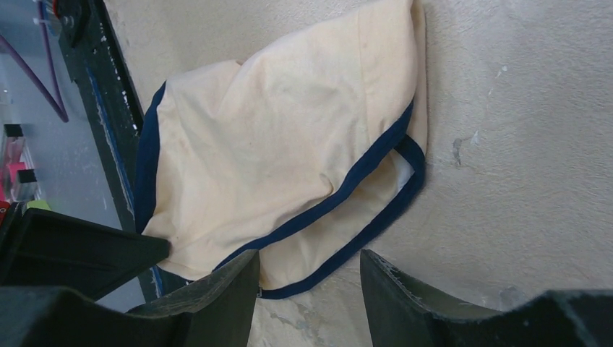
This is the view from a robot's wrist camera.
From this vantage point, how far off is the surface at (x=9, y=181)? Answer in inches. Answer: 29 inches
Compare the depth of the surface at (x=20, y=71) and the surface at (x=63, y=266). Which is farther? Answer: The surface at (x=20, y=71)
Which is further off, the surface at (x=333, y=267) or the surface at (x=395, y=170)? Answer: The surface at (x=333, y=267)
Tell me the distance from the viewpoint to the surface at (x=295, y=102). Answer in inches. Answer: 6 inches
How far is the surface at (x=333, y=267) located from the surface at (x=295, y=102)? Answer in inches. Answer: 4 inches
